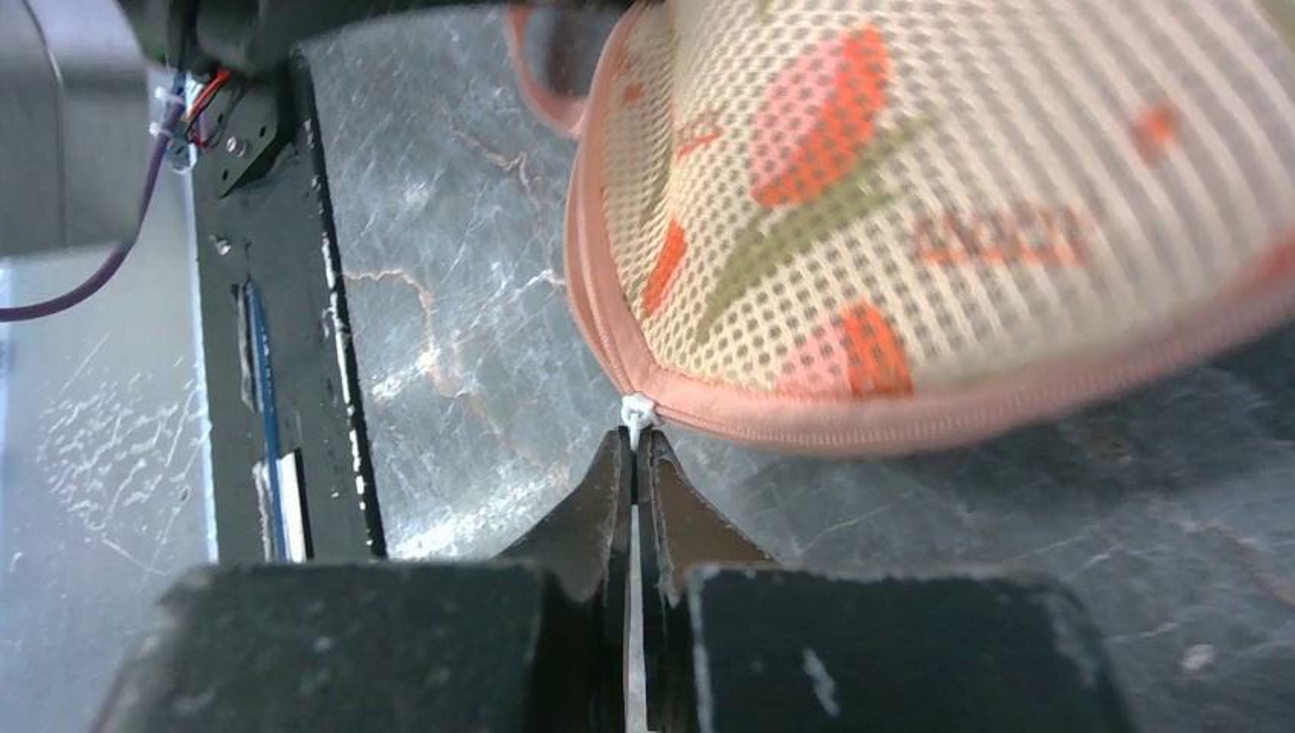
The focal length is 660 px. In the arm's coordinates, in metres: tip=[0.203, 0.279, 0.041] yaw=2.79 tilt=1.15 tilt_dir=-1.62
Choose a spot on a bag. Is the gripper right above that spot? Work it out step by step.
Bag: pixel (932, 206)
Where the gripper would land: (712, 450)
Error right in the image ≈ 0.069 m
Error up in the image ≈ 0.034 m
Image right, in the arm's axes = (cos(yaw), sin(yaw)) = (cos(2.79), sin(2.79)) = (-0.939, 0.344)
Image up, in the arm's axes = (-sin(yaw), cos(yaw)) = (-0.344, -0.939)
Move = error right * image right + error up * image up = 0.069 * (-0.939, 0.344) + 0.034 * (-0.344, -0.939) = (-0.076, -0.008) m
Goal = tip + move = (0.203, 0.279) + (-0.076, -0.008) = (0.127, 0.271) m
Distance to move = sqrt((-0.076)^2 + (-0.008)^2) = 0.076 m
Lined up (within 0.02 m)? 0.076 >= 0.02, so no
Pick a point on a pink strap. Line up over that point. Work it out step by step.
Pink strap: pixel (559, 107)
Where the gripper would land: (712, 450)
Error right in the image ≈ -0.057 m
Error up in the image ≈ 0.121 m
Image right, in the arm's axes = (cos(yaw), sin(yaw)) = (cos(2.79), sin(2.79)) = (-0.939, 0.344)
Image up, in the arm's axes = (-sin(yaw), cos(yaw)) = (-0.344, -0.939)
Move = error right * image right + error up * image up = -0.057 * (-0.939, 0.344) + 0.121 * (-0.344, -0.939) = (0.012, -0.133) m
Goal = tip + move = (0.203, 0.279) + (0.012, -0.133) = (0.215, 0.146) m
Distance to move = sqrt(0.012^2 + (-0.133)^2) = 0.134 m
Lined up to begin with (within 0.02 m)? 0.134 >= 0.02, so no
